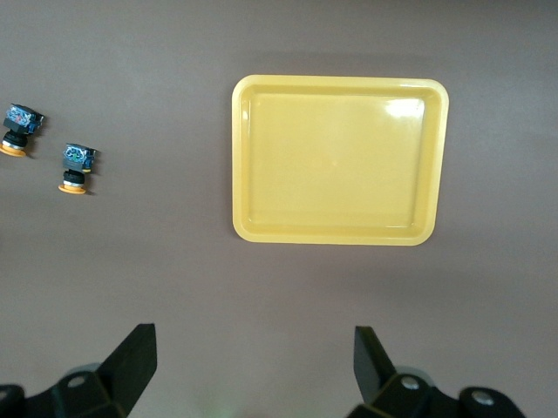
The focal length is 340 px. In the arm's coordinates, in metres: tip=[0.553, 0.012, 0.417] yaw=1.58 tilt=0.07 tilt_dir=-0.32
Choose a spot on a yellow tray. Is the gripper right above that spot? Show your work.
Yellow tray: at (337, 154)
Going straight down, the gripper lands at: (278, 200)
Offset right in the picture ≈ 0.101 m
Offset up in the picture ≈ 0.076 m
Picture right, in the arm's axes = (cos(yaw), sin(yaw)) = (cos(1.58), sin(1.58)) = (-0.009, 1.000)
Picture up, in the arm's axes = (-sin(yaw), cos(yaw)) = (-1.000, -0.009)
Move = offset right × picture right + offset up × picture up = 0.101 × (-0.009, 1.000) + 0.076 × (-1.000, -0.009) = (-0.077, 0.100) m
Goal = tip + move = (0.553, 0.012) + (-0.077, 0.100) = (0.476, 0.112) m
Distance to move = √((-0.077)² + 0.100²) = 0.126 m
Lined up (within 0.02 m)? 0.126 ≥ 0.02, so no
